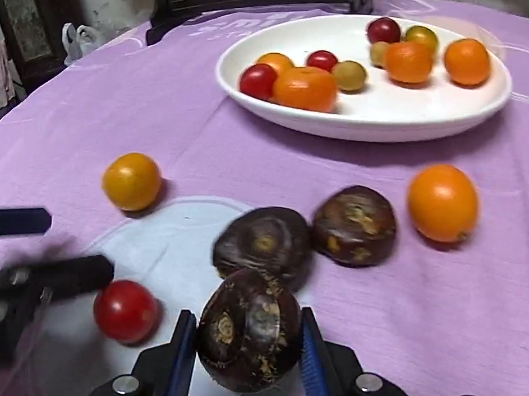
The dark mangosteen measures 3.7 cm across.
